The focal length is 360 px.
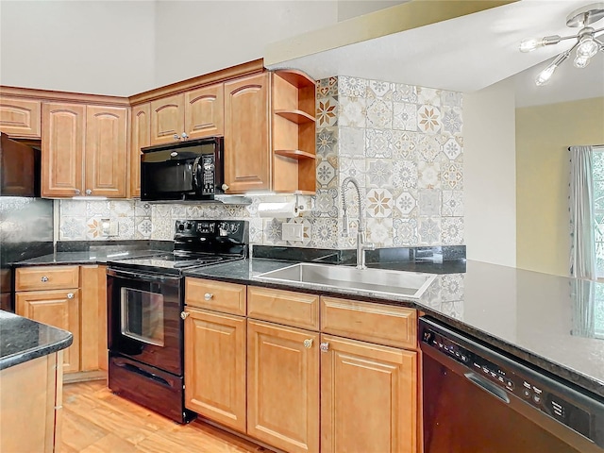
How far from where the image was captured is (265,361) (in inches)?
68.4

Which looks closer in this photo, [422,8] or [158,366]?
[422,8]

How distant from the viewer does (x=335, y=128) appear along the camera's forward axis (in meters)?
2.22

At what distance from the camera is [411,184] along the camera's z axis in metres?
2.37

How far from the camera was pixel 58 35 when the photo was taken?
2.88 metres

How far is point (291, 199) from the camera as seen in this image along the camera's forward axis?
228cm

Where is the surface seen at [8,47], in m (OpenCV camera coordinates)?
(-2.26, -1.38, 2.75)

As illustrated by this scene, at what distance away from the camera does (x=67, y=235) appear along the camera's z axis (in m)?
2.90

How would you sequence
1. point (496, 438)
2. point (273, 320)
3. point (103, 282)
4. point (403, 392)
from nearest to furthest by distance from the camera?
point (496, 438), point (403, 392), point (273, 320), point (103, 282)

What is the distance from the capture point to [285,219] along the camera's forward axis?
7.89 ft

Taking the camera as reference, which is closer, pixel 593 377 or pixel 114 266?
pixel 593 377

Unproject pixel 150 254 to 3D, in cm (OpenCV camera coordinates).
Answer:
(-118, 22, 277)

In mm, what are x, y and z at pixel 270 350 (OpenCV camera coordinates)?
(-153, 600, 1722)

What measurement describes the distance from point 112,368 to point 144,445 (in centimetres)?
67

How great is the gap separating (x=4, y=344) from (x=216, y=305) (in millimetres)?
1095

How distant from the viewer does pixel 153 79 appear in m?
3.15

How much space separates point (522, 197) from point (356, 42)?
3.08 meters

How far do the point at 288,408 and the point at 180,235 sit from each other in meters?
1.61

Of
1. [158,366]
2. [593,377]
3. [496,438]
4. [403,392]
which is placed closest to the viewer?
[593,377]

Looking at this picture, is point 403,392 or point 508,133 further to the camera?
point 508,133

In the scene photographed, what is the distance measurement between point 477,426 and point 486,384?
0.14m

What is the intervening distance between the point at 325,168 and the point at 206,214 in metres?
1.04

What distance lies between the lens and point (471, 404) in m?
1.07
